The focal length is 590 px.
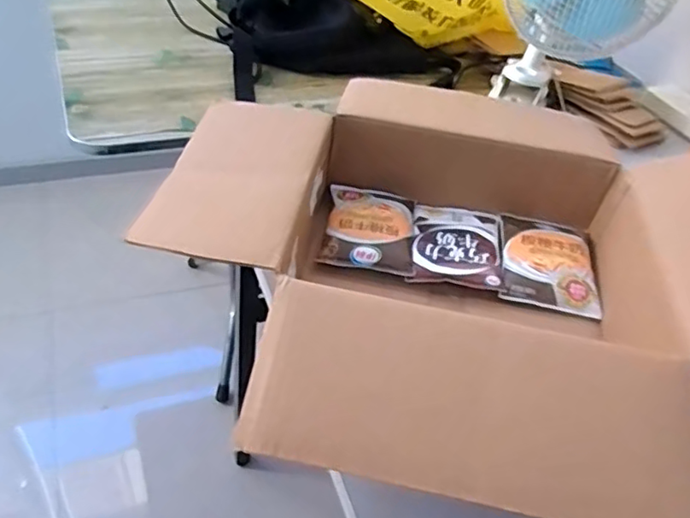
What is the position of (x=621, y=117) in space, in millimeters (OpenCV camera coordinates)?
(394, -201, 905)

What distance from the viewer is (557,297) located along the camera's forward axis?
0.605 metres

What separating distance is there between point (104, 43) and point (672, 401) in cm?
99.4

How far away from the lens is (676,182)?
0.580 meters

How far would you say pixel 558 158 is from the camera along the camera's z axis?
2.159ft

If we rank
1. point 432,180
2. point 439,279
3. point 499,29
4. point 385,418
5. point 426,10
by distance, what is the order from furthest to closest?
point 499,29 > point 426,10 > point 432,180 > point 439,279 > point 385,418

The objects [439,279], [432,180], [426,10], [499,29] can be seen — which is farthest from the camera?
[499,29]

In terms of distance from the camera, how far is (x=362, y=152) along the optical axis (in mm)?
679

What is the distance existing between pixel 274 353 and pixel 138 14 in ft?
2.800

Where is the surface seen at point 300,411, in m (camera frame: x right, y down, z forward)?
(-0.032, 0.103, 0.387)

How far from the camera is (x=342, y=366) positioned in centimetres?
41.0

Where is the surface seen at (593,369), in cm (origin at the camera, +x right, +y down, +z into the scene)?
(16.7, 7.7, 41.4)

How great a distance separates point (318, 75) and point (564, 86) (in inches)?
15.11

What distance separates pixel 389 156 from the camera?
2.250 feet

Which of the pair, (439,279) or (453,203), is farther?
(453,203)

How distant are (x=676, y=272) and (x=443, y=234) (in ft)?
0.719

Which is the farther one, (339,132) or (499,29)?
(499,29)

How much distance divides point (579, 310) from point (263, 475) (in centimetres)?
88.3

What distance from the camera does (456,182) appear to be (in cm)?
69.8

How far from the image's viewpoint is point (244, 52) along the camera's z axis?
919mm

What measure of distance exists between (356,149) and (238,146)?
151 mm

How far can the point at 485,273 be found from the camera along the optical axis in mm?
611

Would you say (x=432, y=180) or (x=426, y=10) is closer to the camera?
(x=432, y=180)
